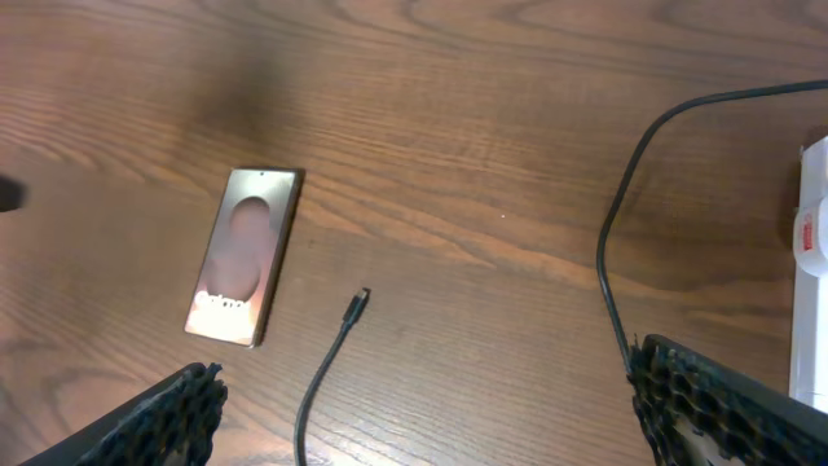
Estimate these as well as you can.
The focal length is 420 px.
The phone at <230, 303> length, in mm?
158 millimeters
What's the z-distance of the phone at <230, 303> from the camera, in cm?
37 centimeters
